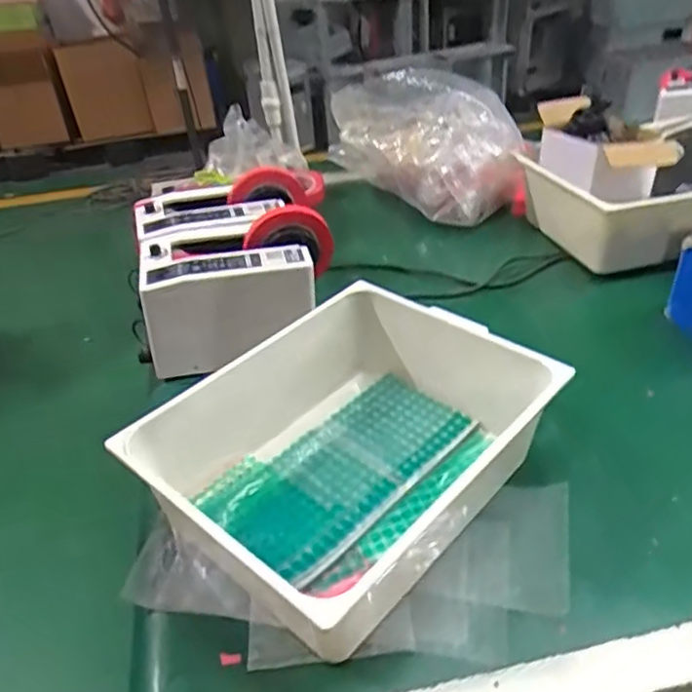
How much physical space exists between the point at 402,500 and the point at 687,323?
475 millimetres

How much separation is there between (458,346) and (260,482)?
0.294 meters

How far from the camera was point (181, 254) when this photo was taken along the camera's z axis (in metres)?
0.808

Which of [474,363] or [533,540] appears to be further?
[474,363]

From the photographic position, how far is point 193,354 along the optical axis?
887 millimetres

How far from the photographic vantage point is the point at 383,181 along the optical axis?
134.6 cm

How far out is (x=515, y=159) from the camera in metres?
1.113

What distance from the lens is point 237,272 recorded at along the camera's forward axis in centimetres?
78.2

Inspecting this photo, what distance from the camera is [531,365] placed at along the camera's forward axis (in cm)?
81.6

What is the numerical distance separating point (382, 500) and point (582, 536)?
0.622ft

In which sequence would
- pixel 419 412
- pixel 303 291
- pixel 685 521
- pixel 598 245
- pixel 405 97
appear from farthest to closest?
pixel 405 97 → pixel 598 245 → pixel 303 291 → pixel 419 412 → pixel 685 521

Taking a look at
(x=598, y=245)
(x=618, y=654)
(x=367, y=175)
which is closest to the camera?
(x=618, y=654)

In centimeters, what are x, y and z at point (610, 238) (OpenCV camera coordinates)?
(38.8, -15.8, 95.5)

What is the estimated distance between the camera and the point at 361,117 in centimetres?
122.5

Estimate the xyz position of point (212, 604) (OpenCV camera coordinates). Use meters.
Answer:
(-0.120, 0.232, 0.586)

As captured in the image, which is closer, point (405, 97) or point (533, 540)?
point (533, 540)

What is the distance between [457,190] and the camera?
110.9 centimetres

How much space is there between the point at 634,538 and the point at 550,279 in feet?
1.636

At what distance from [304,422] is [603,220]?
0.533 meters

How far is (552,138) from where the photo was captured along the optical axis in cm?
102.3

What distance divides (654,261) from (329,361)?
0.562 metres

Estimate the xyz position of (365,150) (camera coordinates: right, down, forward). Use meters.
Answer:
(0.037, -0.367, 1.223)

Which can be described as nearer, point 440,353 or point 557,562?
point 557,562
